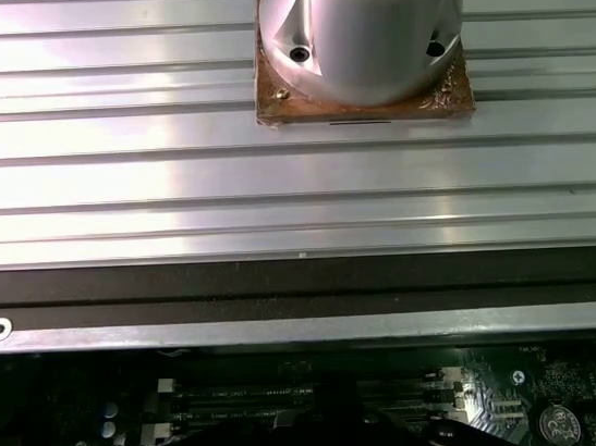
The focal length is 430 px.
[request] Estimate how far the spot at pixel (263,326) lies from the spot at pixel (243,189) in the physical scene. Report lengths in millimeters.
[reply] 211
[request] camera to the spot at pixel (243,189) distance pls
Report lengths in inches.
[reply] 11.8
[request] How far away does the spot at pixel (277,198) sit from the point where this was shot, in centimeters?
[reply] 29.7
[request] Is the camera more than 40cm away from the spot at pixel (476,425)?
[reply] No.
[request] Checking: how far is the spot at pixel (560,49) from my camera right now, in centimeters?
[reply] 33.6
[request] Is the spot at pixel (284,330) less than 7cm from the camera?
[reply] No.
